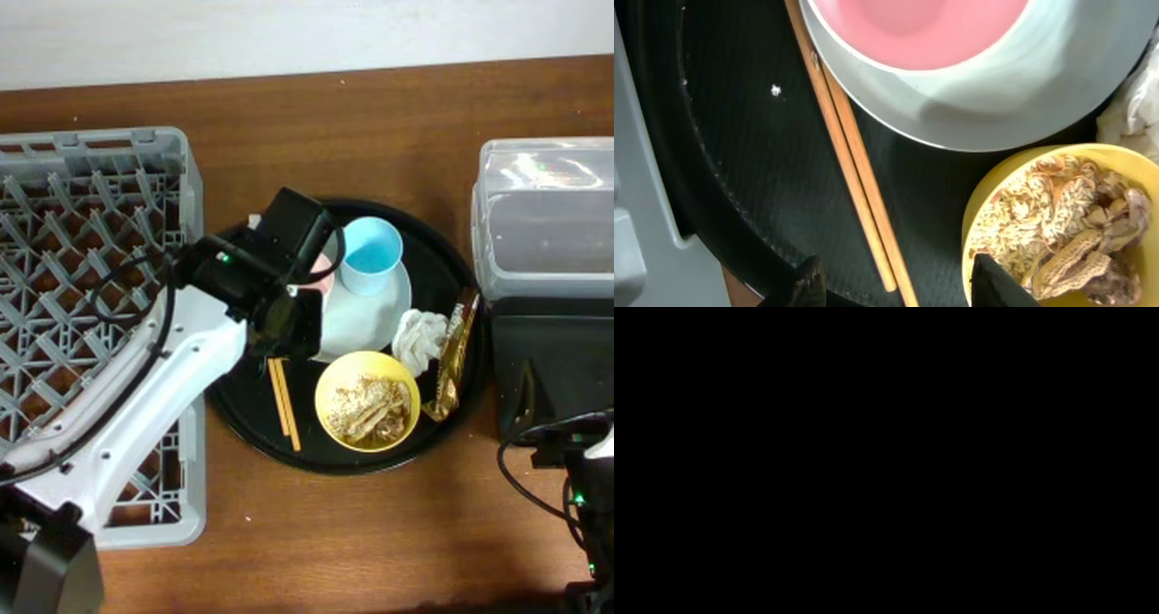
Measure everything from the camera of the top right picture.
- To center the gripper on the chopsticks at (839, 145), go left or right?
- left
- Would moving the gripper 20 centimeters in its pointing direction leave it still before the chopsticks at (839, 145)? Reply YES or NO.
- NO
